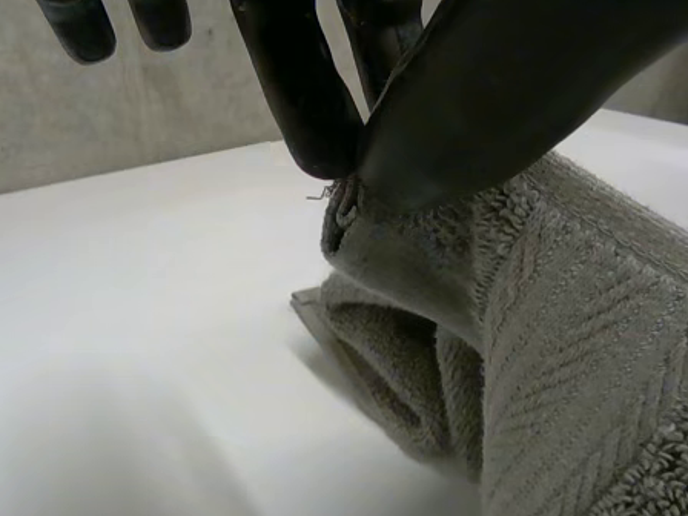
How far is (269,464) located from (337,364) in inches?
3.13

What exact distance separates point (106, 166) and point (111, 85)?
0.10 m

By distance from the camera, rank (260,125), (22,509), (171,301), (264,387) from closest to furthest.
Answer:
(22,509) < (264,387) < (171,301) < (260,125)

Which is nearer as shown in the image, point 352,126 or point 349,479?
point 352,126

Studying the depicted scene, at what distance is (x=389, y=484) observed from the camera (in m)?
0.27

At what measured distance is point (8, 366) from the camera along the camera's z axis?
1.186ft

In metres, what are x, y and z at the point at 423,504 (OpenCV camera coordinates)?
(0.033, 0.102, 0.255)

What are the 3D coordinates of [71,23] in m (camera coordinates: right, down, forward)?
(-0.070, -0.060, 0.150)

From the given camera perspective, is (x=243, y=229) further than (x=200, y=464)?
Yes

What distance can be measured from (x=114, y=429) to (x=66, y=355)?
87 millimetres

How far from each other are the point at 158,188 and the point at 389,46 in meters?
0.57

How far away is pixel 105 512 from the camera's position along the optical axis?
0.853ft

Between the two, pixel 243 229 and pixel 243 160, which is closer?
pixel 243 229

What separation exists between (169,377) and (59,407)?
58 mm

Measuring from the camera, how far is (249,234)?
534 mm

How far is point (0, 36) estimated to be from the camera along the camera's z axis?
619 mm

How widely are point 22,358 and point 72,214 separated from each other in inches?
10.49

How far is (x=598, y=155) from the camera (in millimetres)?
767

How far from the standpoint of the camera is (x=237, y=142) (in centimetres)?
80.2

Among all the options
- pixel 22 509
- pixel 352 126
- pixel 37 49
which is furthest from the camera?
pixel 37 49

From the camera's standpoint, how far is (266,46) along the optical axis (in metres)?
0.13

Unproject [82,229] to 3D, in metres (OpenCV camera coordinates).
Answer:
(-0.244, -0.027, 0.560)

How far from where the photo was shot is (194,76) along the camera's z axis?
29.11 inches
